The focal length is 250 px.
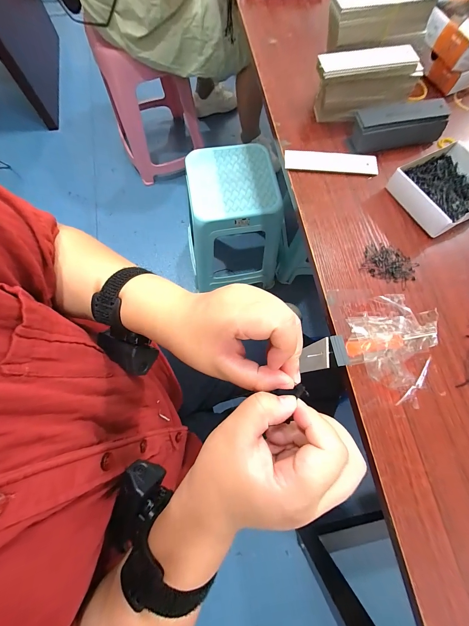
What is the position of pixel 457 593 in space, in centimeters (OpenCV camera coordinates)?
(19.1, 23.9, 21.4)

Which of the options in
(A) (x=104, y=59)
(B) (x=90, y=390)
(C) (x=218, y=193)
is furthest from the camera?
(A) (x=104, y=59)

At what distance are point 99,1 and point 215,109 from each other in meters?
0.809

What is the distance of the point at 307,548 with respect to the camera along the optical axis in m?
0.773

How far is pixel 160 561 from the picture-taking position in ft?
0.569

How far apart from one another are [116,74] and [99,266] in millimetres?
1052

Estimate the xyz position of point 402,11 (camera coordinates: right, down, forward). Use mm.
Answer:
(205, -367, 304)

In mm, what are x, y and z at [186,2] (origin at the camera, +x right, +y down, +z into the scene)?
(-131, -848, 683)

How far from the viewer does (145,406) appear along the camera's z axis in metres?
0.303

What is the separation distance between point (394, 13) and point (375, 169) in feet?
0.554

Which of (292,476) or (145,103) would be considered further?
(145,103)

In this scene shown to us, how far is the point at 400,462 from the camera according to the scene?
0.241 metres

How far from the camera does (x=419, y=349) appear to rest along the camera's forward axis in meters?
0.274

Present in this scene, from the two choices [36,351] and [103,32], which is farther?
[103,32]

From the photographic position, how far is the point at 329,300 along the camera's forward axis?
29.2 centimetres

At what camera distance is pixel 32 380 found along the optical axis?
0.169 m

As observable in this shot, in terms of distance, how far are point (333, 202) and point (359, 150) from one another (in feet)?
0.299

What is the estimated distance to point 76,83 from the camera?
56.33 inches

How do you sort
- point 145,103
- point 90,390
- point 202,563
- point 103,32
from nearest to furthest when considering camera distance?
point 202,563 → point 90,390 → point 103,32 → point 145,103

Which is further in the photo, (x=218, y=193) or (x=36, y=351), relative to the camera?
(x=218, y=193)

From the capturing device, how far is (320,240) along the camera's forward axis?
317mm

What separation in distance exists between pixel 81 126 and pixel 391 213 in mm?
1758

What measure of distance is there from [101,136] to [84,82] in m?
0.363
